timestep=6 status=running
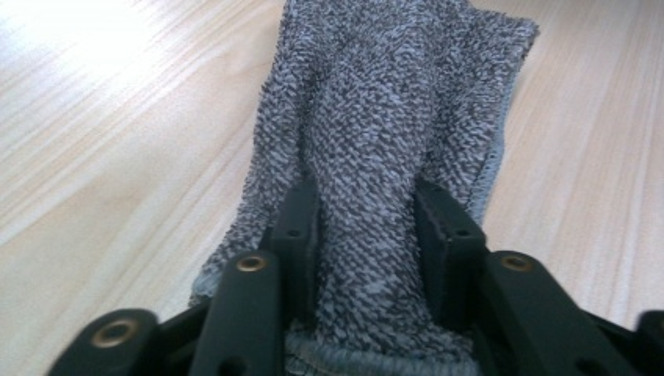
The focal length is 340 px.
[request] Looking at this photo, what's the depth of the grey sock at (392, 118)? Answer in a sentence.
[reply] The grey sock at (392, 118) lies at roughly 9.1 centimetres from the camera.
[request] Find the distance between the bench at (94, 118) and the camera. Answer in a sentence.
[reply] The bench at (94, 118) sits 13.3 centimetres from the camera.
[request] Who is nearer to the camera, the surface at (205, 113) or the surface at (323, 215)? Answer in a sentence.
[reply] Looking at the surface at (205, 113) and the surface at (323, 215), what sits nearer the lens is the surface at (323, 215).
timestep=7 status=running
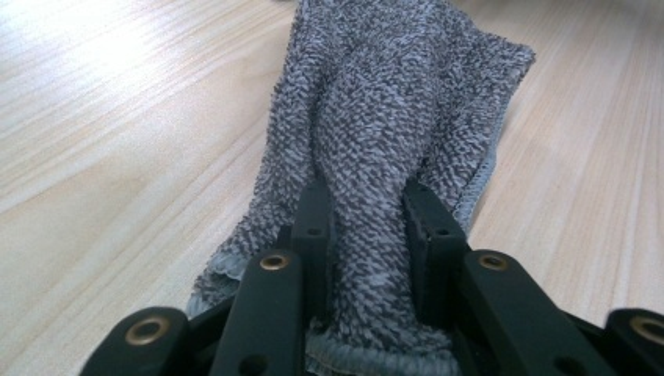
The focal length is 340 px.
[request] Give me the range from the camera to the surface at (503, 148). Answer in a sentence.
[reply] The surface at (503, 148) lies at roughly 14.5 centimetres from the camera.
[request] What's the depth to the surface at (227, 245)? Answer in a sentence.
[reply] The depth of the surface at (227, 245) is 9.1 centimetres.
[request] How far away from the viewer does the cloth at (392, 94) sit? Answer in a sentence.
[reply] The z-distance from the camera to the cloth at (392, 94) is 10.5 centimetres.
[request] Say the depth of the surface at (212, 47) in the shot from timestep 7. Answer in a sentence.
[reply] The surface at (212, 47) in the shot from timestep 7 lies at roughly 16.1 centimetres from the camera.
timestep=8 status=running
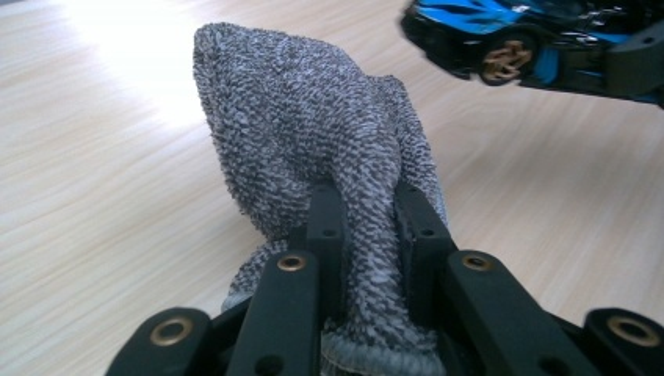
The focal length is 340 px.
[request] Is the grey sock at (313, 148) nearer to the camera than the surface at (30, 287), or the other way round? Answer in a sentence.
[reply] The surface at (30, 287) and the grey sock at (313, 148) differ in depth, and the closer of them is the grey sock at (313, 148).
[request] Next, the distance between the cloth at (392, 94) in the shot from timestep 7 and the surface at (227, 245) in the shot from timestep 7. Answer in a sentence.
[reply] The actual distance between the cloth at (392, 94) in the shot from timestep 7 and the surface at (227, 245) in the shot from timestep 7 is close to 6.5 centimetres.
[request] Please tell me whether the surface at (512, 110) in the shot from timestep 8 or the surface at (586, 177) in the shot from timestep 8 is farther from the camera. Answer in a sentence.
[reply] From the camera's viewpoint, the farther of the surface at (512, 110) in the shot from timestep 8 and the surface at (586, 177) in the shot from timestep 8 is the surface at (512, 110) in the shot from timestep 8.
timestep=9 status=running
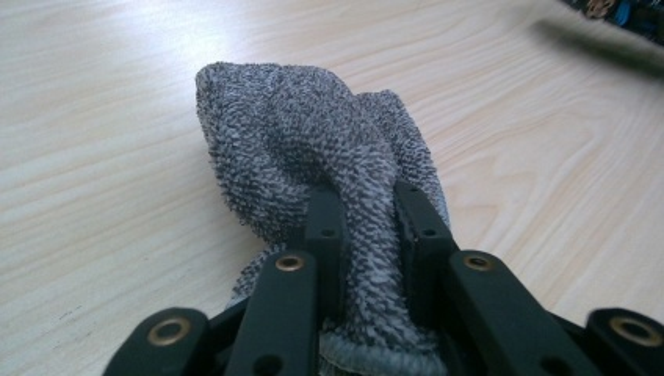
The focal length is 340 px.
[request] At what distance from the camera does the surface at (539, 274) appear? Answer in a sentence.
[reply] The surface at (539, 274) sits 15.8 centimetres from the camera.
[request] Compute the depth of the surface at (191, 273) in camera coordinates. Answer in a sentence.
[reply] The estimated depth of the surface at (191, 273) from the camera is 13.3 centimetres.
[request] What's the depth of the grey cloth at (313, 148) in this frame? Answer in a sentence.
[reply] From the lens, the grey cloth at (313, 148) is about 9.1 centimetres away.
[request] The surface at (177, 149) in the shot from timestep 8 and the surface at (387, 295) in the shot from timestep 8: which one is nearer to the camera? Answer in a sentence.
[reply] Of the surface at (177, 149) in the shot from timestep 8 and the surface at (387, 295) in the shot from timestep 8, nearest the camera position is the surface at (387, 295) in the shot from timestep 8.
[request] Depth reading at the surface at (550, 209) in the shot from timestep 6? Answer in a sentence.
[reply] As far as I can tell, the surface at (550, 209) in the shot from timestep 6 is 12.6 centimetres from the camera.
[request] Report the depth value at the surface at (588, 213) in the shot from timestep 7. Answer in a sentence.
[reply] The surface at (588, 213) in the shot from timestep 7 lies at roughly 13.2 centimetres from the camera.
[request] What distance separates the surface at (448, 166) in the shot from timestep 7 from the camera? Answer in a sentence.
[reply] The surface at (448, 166) in the shot from timestep 7 is at a depth of 11.2 centimetres.
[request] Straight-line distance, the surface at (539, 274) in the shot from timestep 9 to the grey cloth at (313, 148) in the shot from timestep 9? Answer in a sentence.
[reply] Measured in 3D, the distance from the surface at (539, 274) in the shot from timestep 9 to the grey cloth at (313, 148) in the shot from timestep 9 is 13.2 centimetres.
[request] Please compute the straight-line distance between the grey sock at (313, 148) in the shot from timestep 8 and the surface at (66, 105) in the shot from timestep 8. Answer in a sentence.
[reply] The surface at (66, 105) in the shot from timestep 8 lies at a distance from the grey sock at (313, 148) in the shot from timestep 8 of about 22.3 centimetres.
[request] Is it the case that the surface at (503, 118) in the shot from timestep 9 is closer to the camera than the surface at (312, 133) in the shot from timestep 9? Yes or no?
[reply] no
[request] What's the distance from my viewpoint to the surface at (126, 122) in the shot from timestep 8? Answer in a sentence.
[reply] The surface at (126, 122) in the shot from timestep 8 is at a depth of 22.5 centimetres.
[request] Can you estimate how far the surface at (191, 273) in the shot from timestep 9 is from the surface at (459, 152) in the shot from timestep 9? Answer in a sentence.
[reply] A string stretched from the surface at (459, 152) in the shot from timestep 9 to the surface at (191, 273) in the shot from timestep 9 would measure 15.4 centimetres.
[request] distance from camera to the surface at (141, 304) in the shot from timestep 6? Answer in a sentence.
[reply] The estimated depth of the surface at (141, 304) in the shot from timestep 6 from the camera is 10.4 centimetres.
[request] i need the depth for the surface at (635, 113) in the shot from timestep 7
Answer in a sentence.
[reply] The depth of the surface at (635, 113) in the shot from timestep 7 is 16.6 centimetres.
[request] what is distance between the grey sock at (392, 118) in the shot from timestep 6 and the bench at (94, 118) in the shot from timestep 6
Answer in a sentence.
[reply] Taking depth into account, the grey sock at (392, 118) in the shot from timestep 6 and the bench at (94, 118) in the shot from timestep 6 are 11.8 centimetres apart.
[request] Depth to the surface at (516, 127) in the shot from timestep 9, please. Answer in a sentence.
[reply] The surface at (516, 127) in the shot from timestep 9 lies at roughly 22.1 centimetres from the camera.
